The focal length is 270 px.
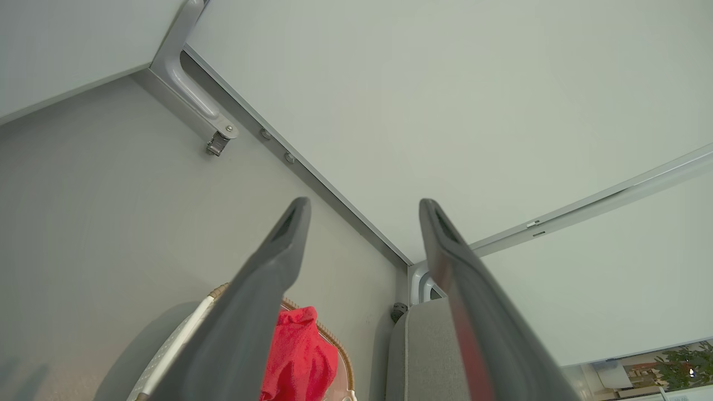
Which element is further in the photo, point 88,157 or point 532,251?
point 532,251

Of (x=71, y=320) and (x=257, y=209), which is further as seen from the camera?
(x=257, y=209)

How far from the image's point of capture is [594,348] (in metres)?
1.168

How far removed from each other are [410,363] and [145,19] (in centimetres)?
83.9

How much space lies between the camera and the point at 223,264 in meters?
0.533

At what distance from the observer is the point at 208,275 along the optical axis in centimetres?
50.3

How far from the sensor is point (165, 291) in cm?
44.0

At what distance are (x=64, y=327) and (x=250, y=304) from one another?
18.41 inches

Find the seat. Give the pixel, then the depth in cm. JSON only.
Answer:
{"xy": [418, 357], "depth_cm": 63.0}

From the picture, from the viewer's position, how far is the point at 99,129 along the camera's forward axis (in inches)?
18.50

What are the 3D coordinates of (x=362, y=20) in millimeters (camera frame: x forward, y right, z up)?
(536, 12, 341)

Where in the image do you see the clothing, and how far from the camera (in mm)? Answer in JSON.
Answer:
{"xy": [298, 357], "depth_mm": 341}

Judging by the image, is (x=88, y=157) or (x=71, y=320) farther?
(x=88, y=157)

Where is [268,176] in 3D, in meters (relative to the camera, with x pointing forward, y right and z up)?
(0.738, -0.238, 0.043)

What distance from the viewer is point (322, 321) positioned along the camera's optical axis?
654 mm

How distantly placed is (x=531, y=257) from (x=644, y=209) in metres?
0.322

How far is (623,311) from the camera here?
38.74 inches

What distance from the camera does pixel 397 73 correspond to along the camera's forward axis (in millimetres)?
589

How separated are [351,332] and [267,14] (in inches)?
30.25
